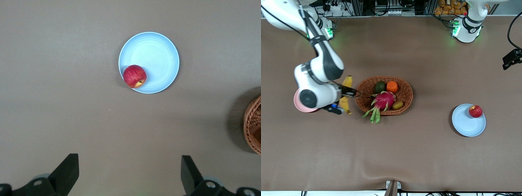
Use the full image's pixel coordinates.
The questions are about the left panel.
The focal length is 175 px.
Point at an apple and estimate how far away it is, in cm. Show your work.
Location: (135, 77)
Opposite edges: (126, 68), (142, 84)
Span in pixels = sqrt((142 - 126)**2 + (84 - 68)**2) = 23 px
Physical span ~ 7.2 cm
Depth = focal length * physical span / span in pixels = 175 * 7.2 / 23 = 54.8 cm
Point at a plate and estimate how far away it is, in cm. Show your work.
Location: (155, 57)
Opposite edges: (129, 40), (170, 84)
Span in pixels = sqrt((170 - 129)**2 + (84 - 40)**2) = 60 px
Physical span ~ 20.0 cm
Depth = focal length * physical span / span in pixels = 175 * 20.0 / 60 = 58.3 cm
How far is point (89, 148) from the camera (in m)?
0.663
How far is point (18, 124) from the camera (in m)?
0.655
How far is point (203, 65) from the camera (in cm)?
59.2
